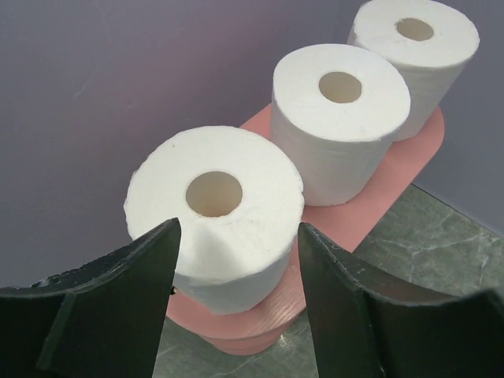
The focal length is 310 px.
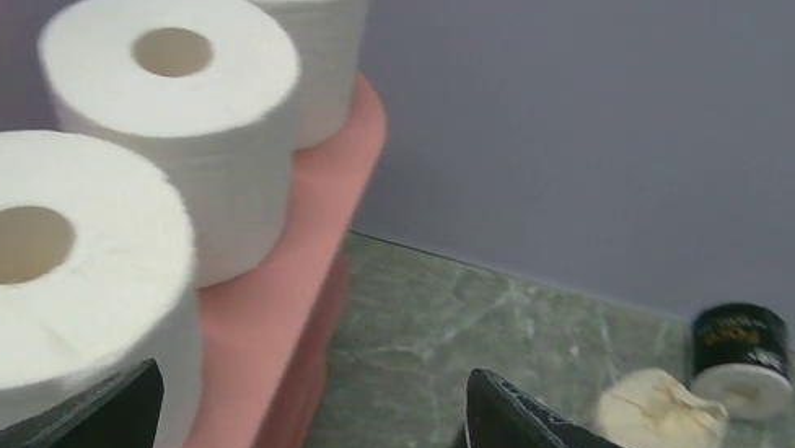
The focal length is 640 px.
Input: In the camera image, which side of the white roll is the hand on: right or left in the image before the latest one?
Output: left
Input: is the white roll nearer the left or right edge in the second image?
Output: left
